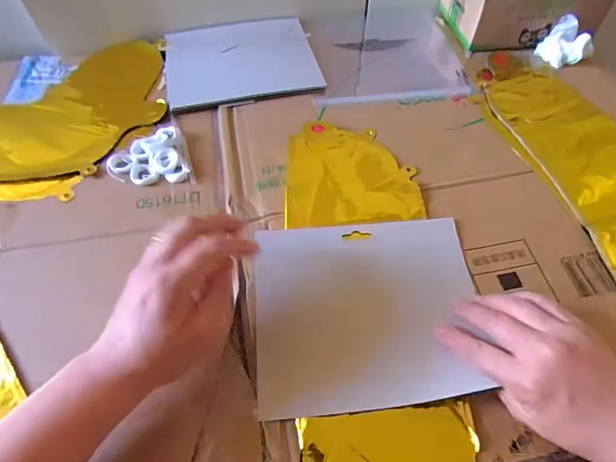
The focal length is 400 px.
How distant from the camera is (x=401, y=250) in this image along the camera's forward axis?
1.222 feet

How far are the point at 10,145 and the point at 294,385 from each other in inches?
16.98

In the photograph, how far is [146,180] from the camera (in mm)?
422

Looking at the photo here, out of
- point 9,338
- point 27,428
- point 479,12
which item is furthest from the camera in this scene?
point 479,12

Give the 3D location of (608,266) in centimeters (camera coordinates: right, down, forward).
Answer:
(27.5, 3.2, 36.3)

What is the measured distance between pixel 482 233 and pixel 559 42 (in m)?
0.340

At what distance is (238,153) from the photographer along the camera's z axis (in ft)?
1.473

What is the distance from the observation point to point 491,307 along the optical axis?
306 mm

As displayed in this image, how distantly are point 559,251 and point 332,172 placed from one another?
0.229 m

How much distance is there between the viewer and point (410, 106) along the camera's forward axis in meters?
0.489

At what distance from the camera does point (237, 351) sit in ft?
1.072

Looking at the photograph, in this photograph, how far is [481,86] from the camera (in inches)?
20.13

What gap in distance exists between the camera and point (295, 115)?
1.588ft

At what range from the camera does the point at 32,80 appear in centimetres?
53.6

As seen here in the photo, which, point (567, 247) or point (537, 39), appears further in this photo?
point (537, 39)

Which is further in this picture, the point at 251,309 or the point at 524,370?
the point at 251,309

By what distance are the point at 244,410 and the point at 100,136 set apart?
0.356 metres

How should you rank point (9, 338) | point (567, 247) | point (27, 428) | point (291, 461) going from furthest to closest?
point (567, 247), point (9, 338), point (291, 461), point (27, 428)

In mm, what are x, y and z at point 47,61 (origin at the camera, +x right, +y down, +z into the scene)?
(-372, -242, 566)

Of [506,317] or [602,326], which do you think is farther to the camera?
[602,326]

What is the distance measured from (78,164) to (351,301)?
12.95 inches

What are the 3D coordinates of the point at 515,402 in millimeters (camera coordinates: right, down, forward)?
(137, 113, 263)

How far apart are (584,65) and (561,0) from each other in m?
0.089
